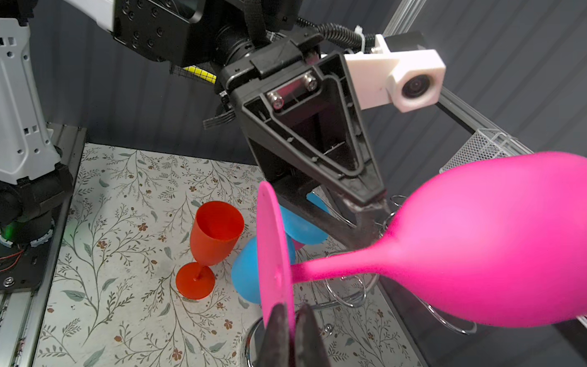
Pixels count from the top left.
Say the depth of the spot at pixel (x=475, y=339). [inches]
It's 24.3 in away.

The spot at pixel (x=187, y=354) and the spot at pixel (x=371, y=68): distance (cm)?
Close to 49.2 cm.

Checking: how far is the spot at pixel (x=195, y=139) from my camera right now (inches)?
It's 33.0 in away.

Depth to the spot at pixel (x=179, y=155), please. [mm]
Estimated at 782 mm.

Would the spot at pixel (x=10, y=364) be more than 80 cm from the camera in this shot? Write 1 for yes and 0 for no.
0

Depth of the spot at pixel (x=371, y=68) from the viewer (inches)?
The camera is 7.1 in from the spot at pixel (x=371, y=68).

